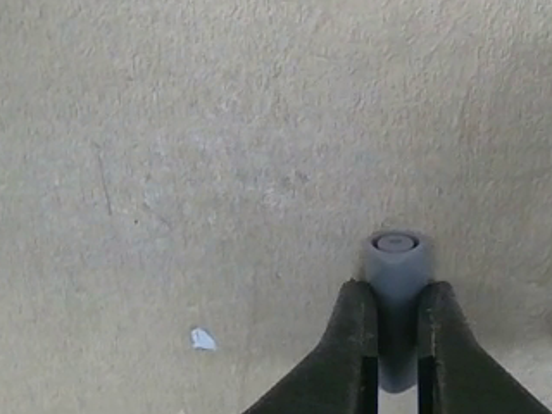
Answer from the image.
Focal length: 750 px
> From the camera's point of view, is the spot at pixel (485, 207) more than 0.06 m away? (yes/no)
Yes.
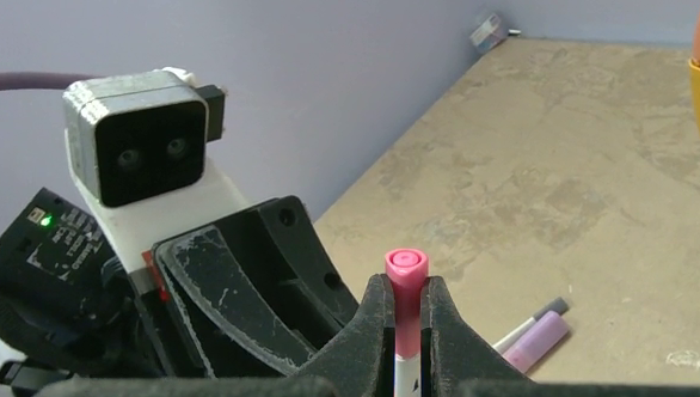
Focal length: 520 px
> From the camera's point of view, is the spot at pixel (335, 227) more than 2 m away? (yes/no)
No.
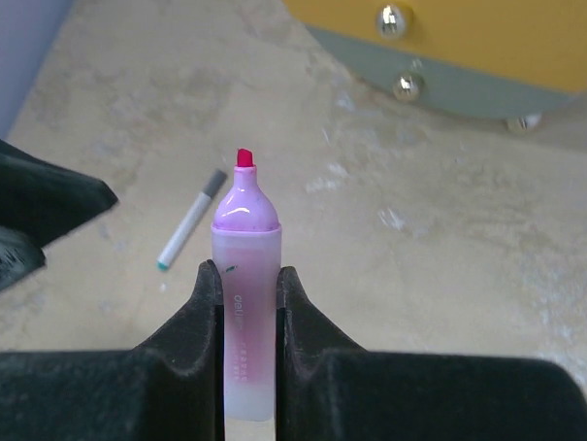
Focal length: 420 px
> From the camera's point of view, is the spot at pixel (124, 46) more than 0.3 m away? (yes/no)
Yes.
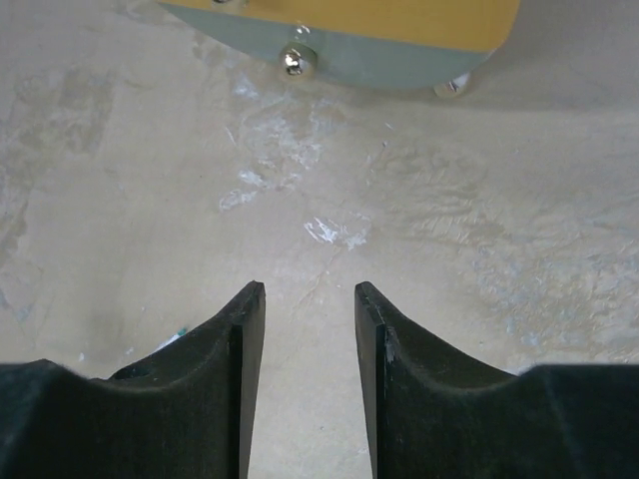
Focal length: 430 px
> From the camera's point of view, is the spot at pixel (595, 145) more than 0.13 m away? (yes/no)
Yes.
